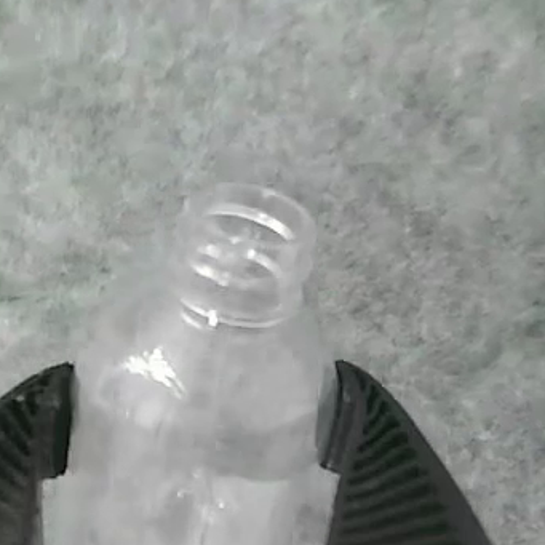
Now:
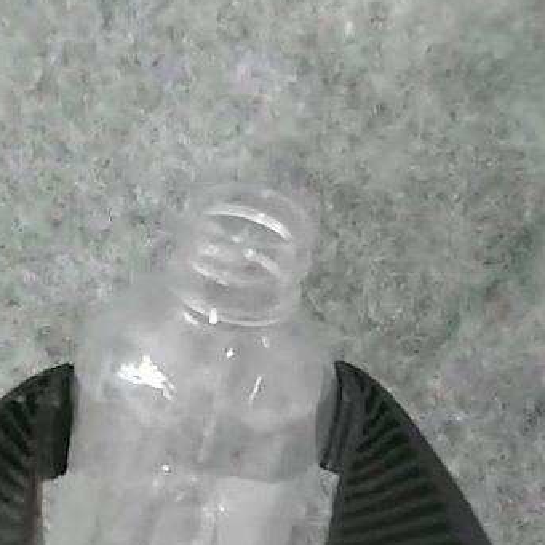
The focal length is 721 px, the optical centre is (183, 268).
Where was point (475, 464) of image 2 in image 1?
[489, 480]
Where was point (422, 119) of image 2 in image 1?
[505, 165]
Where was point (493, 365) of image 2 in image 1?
[523, 395]
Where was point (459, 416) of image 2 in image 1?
[483, 436]
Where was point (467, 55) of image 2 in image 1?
out of view
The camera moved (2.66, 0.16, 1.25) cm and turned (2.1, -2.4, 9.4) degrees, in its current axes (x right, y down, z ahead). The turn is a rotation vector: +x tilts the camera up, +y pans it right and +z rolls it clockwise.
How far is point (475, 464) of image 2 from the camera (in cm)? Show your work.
In image 1: (489, 480)
Lens distortion: small
Corrected for the turn = (489, 480) rotated by (-2.1, 2.4, -9.4) degrees = (563, 456)
Parallax in x = 563 - 475 = 88 px
Pixels from centre = 563 - 183 = 380 px
Depth = (focal length × move right - pixels from centre × move ahead) / parallax = (721 × 2.66 - 380 × 1.25) / 88 = (1917.86 - 475) / 88 = 1442.86 / 88 = 16.4 cm
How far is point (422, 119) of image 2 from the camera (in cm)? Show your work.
In image 1: (505, 165)
Lens distortion: small
Corrected for the turn = (505, 165) rotated by (-2.1, 2.4, -9.4) degrees = (520, 136)
Parallax in x = 520 - 422 = 98 px
Pixels from centre = 520 - 183 = 337 px
Depth = (focal length × move right - pixels from centre × move ahead) / parallax = (721 × 2.66 - 337 × 1.25) / 98 = (1917.86 - 421.25) / 98 = 1496.61 / 98 = 15.3 cm
